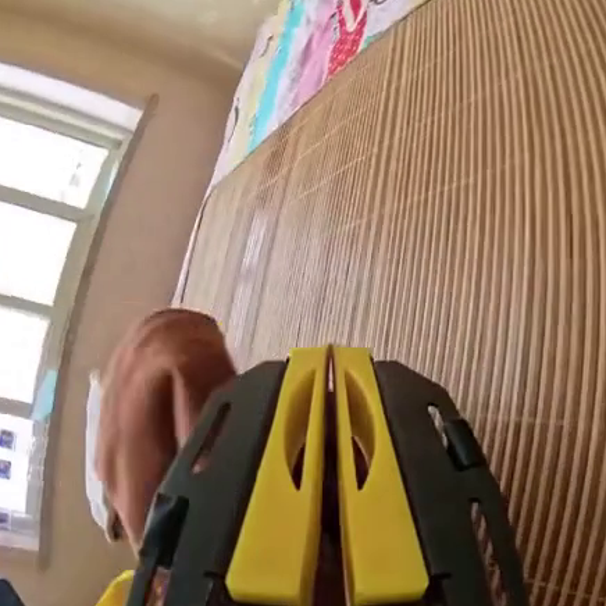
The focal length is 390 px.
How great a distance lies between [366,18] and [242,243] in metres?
0.478

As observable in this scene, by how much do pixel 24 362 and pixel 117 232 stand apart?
63.1cm

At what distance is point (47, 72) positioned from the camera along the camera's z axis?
1323 millimetres

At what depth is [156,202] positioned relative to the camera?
4.844ft

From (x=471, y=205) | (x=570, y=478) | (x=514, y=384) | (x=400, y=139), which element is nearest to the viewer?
(x=570, y=478)

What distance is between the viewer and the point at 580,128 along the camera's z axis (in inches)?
8.91

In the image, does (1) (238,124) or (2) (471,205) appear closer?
(2) (471,205)

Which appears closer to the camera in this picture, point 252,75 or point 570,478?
point 570,478

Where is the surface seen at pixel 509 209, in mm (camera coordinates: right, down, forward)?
(153, -74, 265)

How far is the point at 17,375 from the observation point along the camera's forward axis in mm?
1270

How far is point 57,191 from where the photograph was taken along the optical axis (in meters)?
1.484

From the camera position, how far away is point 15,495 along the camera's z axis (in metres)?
1.112

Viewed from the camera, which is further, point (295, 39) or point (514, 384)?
point (295, 39)

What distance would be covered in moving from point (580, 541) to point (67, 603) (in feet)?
5.745

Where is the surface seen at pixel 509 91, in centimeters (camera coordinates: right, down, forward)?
(18.0, -19.6, 29.5)

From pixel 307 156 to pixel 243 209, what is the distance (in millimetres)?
229

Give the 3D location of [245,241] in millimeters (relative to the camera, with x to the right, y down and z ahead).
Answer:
(-109, -119, 736)

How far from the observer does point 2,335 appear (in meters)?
1.270

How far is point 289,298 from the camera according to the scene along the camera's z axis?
514 millimetres

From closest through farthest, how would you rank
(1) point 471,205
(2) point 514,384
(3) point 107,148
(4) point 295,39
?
1. (2) point 514,384
2. (1) point 471,205
3. (4) point 295,39
4. (3) point 107,148

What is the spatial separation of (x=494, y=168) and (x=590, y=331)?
0.160 metres

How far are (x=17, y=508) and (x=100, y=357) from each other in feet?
2.248

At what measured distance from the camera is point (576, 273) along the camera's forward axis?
208 mm
